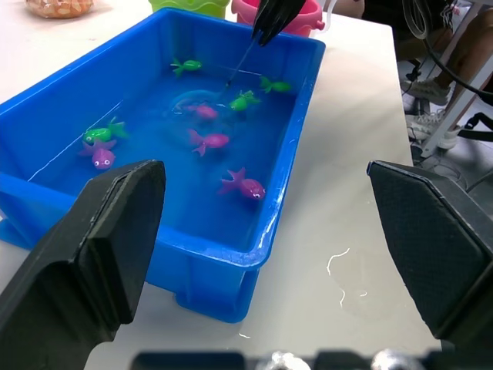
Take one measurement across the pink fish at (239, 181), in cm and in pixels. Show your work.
Physical size ~ 3.3 cm
Endpoints: (222, 179), (261, 185)
Size in the image = sqrt((261 - 222)**2 + (185 - 179)**2) = 39 px
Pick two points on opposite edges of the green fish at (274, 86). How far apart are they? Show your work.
Physical size ~ 3.6 cm
Endpoints: (260, 83), (288, 90)
Size in the image = sqrt((288 - 260)**2 + (90 - 83)**2) = 29 px
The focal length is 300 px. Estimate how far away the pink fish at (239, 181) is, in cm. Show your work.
Distance from the camera = focal length * physical size / size in the image = 300 * 3.3 / 39 = 25.4 cm
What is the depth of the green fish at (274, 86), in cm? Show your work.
Distance from the camera = focal length * physical size / size in the image = 300 * 3.6 / 29 = 37.2 cm
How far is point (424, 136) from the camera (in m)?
1.188
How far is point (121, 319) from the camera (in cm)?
6.8
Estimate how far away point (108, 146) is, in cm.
26.3
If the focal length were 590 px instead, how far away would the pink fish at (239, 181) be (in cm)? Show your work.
Distance from the camera = focal length * physical size / size in the image = 590 * 3.3 / 39 = 49.9 cm
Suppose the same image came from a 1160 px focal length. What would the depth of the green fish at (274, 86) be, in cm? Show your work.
Distance from the camera = focal length * physical size / size in the image = 1160 * 3.6 / 29 = 144.0 cm
